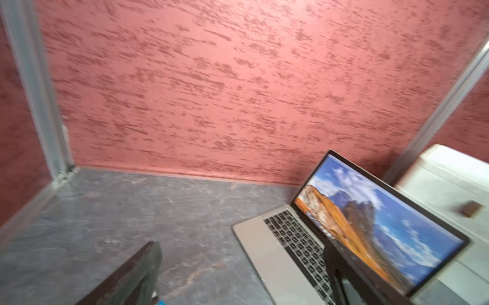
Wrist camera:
<question>how far the laptop located at column 343, row 206 from gripper fingers</question>
<answer>17.6 inches.</answer>
